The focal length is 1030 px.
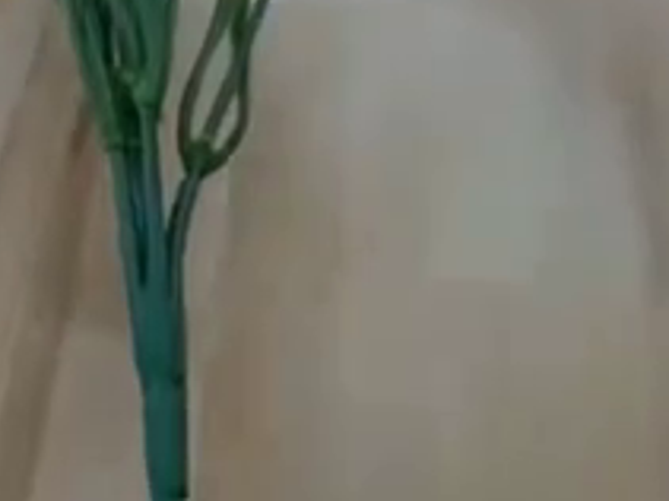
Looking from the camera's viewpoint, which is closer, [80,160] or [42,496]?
[42,496]

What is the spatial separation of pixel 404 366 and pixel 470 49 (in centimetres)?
10.3

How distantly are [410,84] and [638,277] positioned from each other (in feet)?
0.249

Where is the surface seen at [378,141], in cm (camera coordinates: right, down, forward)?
(0.9, -2.6, 26.2)

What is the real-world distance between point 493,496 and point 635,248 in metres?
0.071

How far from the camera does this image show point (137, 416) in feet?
0.672

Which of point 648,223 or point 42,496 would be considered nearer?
point 42,496

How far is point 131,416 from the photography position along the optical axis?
205 mm

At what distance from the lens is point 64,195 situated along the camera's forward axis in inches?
9.65

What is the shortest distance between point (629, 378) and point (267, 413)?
71 mm

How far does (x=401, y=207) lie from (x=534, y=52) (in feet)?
0.214

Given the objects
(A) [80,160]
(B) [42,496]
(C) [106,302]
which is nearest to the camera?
(B) [42,496]

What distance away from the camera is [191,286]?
0.747 ft

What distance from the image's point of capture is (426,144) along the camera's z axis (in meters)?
0.262

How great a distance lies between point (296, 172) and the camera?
0.832ft

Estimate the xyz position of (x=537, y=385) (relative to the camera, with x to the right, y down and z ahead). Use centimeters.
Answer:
(3.9, 2.7, 21.7)

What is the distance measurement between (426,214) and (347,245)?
0.067 ft

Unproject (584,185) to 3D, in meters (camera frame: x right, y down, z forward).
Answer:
(0.054, -0.014, 0.255)

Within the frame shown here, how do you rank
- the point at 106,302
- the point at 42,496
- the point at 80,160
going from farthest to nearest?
the point at 80,160
the point at 106,302
the point at 42,496

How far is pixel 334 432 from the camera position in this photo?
20.5 cm

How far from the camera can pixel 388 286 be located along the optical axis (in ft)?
0.759

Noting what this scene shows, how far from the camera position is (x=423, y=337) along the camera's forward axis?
22.3 centimetres
